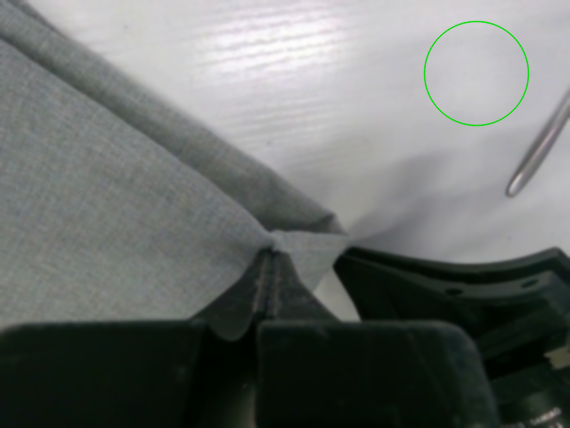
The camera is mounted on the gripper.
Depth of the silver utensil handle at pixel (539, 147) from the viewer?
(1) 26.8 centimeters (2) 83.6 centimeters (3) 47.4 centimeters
1
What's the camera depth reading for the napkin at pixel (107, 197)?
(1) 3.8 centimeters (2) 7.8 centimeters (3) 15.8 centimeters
3
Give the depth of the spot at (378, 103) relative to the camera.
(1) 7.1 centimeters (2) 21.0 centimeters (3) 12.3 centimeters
2
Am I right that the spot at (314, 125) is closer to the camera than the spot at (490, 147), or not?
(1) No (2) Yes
2
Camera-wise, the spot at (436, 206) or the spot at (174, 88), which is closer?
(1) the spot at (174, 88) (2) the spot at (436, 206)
1
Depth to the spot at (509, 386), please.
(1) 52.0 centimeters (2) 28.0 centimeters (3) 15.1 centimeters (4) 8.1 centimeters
3
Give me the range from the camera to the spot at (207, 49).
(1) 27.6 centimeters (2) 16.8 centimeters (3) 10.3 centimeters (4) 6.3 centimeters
2
